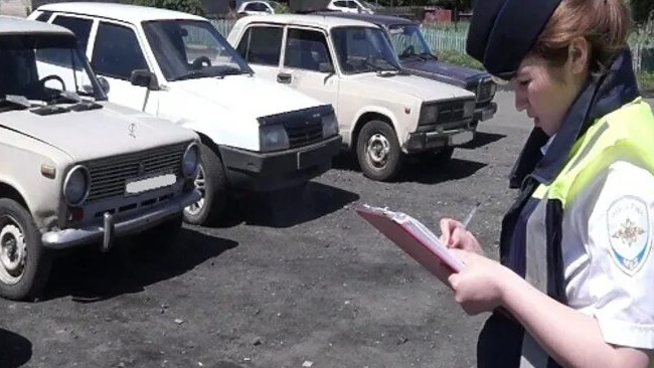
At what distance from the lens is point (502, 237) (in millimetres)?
2024

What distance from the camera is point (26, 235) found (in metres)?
6.52

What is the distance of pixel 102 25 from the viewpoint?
31.4 ft

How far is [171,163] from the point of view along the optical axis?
23.9 feet

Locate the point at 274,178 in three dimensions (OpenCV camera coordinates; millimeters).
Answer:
(-493, -52, 8839)

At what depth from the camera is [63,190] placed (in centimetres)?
635

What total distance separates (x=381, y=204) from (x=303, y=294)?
11.3 feet

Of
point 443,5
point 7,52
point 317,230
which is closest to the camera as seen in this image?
point 7,52

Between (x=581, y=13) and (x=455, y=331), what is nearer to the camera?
(x=581, y=13)

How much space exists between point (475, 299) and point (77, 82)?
22.2 ft

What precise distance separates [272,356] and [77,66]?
3.61 m

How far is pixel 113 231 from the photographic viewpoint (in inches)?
262

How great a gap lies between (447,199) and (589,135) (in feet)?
28.6

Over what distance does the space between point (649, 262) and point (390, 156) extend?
31.4 feet

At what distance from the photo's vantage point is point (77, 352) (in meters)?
5.78

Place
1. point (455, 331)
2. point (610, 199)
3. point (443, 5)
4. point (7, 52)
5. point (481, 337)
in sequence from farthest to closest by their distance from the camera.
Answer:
point (443, 5) > point (7, 52) > point (455, 331) > point (481, 337) > point (610, 199)

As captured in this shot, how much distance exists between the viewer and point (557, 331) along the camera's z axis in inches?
69.0

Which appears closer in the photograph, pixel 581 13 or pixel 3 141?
pixel 581 13

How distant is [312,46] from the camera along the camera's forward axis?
11763 millimetres

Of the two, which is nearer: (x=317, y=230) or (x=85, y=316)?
(x=85, y=316)

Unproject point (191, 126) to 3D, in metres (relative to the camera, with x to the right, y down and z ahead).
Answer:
(-1.27, -0.55, 8.94)

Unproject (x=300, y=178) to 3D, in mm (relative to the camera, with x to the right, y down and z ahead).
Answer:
(-260, -55, 9250)

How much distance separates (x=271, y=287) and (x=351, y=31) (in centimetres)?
567
